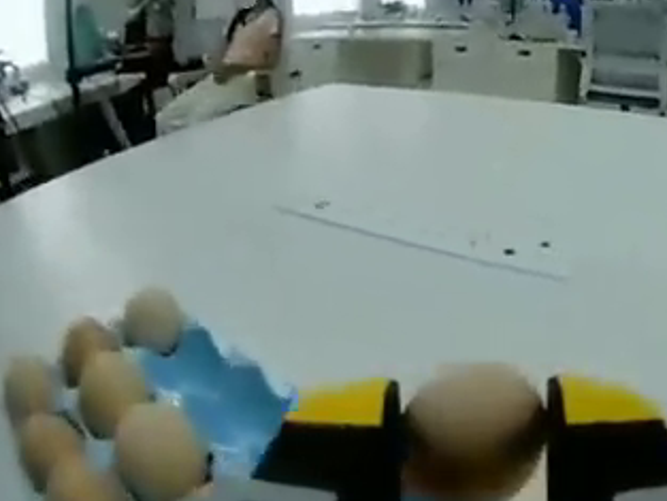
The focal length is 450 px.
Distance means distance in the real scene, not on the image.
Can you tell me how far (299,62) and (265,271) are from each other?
3.10m

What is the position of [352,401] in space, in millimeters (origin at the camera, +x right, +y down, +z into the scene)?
(3, 34, 97)

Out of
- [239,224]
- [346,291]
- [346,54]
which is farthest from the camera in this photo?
[346,54]

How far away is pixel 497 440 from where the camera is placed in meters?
0.10

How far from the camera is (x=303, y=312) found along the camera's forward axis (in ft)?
0.99

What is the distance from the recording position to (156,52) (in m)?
2.25

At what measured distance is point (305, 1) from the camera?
4.87 m

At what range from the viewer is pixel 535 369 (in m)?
0.22

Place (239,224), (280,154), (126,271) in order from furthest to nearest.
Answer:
(280,154), (239,224), (126,271)

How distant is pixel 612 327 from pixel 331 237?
23.7cm

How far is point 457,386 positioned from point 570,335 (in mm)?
172

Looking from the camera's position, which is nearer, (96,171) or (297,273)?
(297,273)

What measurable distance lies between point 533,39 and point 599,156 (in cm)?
199.9

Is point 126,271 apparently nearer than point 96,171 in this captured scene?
Yes

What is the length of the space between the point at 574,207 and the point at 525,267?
0.396 ft

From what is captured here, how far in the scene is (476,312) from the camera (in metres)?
0.28

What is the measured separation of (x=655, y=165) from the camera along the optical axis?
17.26 inches

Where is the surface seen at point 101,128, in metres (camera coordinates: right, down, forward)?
(-1.164, -0.501, 1.911)

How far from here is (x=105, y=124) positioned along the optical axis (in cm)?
193.0

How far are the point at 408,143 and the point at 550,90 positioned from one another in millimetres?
1882

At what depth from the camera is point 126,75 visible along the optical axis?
2062mm

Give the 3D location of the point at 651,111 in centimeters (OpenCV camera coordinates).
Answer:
(155.0, -66.3, 172.5)

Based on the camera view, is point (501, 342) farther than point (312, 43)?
No
